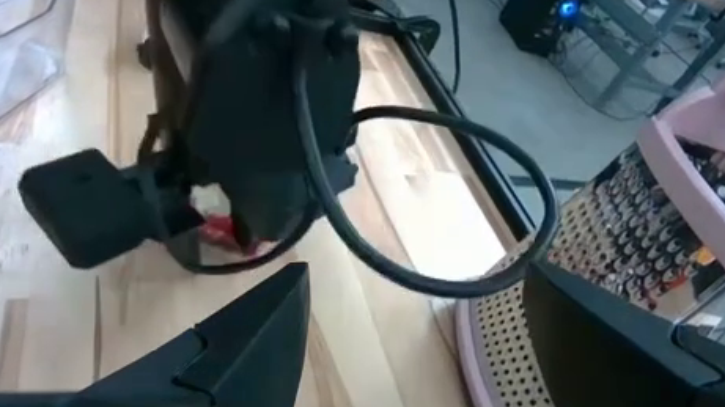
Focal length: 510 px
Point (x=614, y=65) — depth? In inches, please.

around 133.6 in

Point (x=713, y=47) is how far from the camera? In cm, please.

around 308.6 cm

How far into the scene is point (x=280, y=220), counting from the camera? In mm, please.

around 246 mm

